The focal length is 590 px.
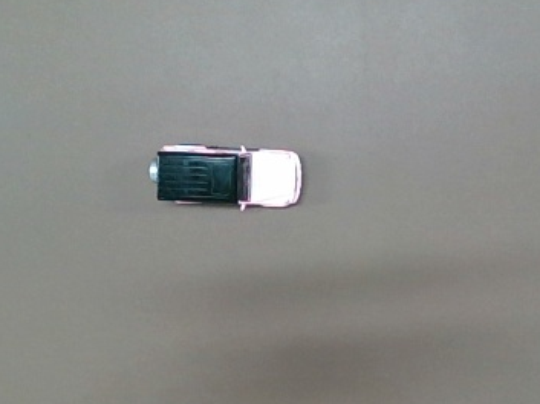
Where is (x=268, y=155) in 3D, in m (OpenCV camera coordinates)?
(0.000, -0.041, 0.530)

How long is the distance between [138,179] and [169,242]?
0.214 ft

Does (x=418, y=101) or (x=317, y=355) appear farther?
(x=317, y=355)

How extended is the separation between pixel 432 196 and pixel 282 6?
218 millimetres

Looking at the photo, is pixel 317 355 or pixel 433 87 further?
pixel 317 355

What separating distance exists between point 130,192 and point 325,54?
222mm

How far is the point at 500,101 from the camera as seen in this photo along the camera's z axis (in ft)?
1.71

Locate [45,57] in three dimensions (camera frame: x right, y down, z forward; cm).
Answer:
(-20.3, -13.1, 57.4)

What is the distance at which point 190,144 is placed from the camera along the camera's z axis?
56.1 cm

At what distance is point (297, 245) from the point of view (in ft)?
1.85

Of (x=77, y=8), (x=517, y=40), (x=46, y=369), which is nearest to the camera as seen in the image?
(x=517, y=40)

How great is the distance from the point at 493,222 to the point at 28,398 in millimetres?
492

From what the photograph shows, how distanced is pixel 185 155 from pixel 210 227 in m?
0.08

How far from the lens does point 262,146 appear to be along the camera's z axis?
1.830ft

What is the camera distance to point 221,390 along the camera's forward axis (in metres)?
0.59

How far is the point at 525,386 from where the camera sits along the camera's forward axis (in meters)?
0.55

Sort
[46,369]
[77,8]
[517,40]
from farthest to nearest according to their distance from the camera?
[46,369] > [77,8] > [517,40]

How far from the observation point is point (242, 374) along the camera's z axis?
0.59 metres

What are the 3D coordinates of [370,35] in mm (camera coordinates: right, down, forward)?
(91, -149, 531)

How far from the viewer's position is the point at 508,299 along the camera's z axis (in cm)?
54.1

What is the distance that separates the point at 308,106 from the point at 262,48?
66mm

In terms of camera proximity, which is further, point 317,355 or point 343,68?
point 317,355

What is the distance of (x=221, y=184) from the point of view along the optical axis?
0.52 meters
